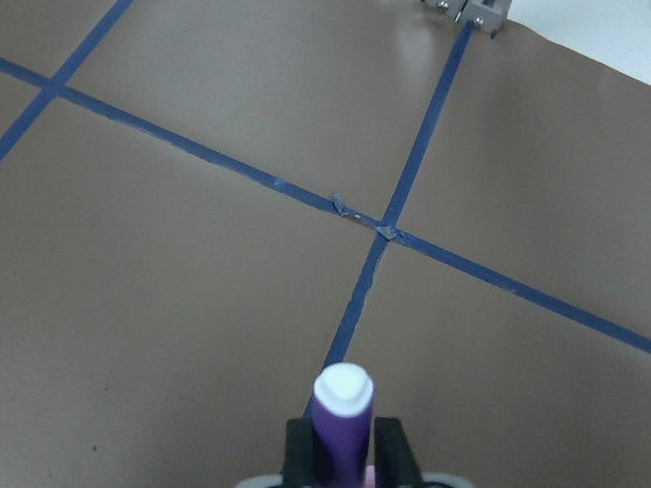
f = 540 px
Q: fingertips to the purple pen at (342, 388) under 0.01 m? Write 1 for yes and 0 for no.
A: 0
